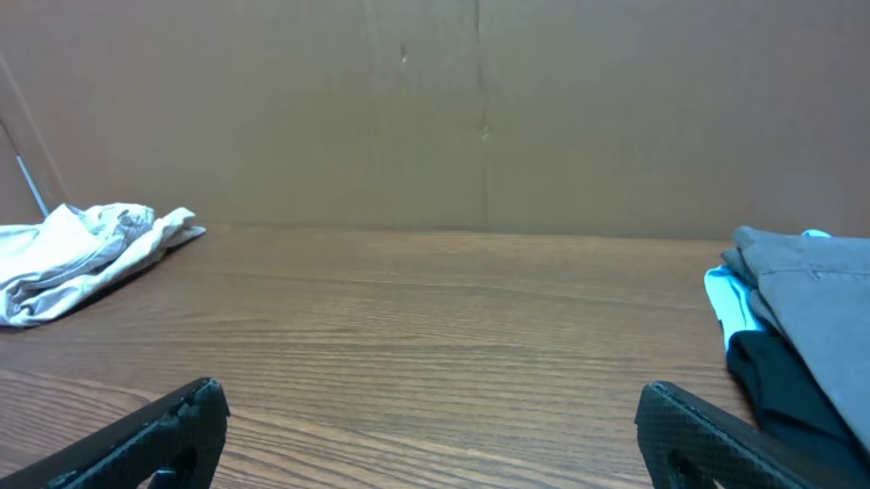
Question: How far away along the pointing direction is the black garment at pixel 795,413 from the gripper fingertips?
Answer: 13.7 cm.

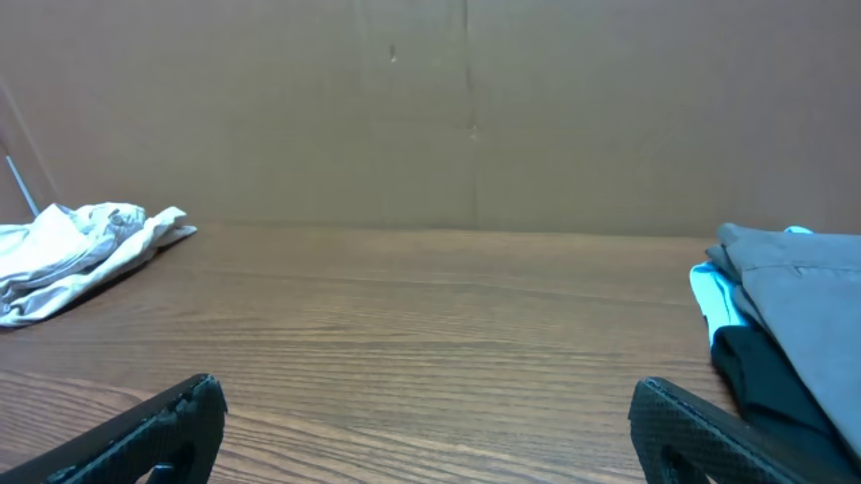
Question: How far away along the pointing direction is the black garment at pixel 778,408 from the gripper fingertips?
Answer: 13.8 cm.

